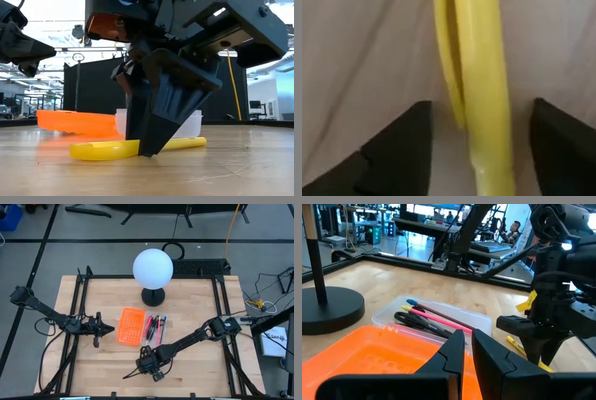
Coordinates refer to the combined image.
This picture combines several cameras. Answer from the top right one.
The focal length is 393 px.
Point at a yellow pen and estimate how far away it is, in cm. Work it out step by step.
Pixel: (475, 48)
Edges: (449, 98), (508, 91)
Apparent size = √((508 − 449)² + (98 − 91)²) = 59 px
Physical size ≈ 1.5 cm
Distance from the camera = focal length × physical size ÷ apparent size = 393 × 1.5 ÷ 59 = 10.0 cm
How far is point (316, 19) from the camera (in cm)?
10.9
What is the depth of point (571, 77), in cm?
10.8
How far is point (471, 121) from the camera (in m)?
0.096
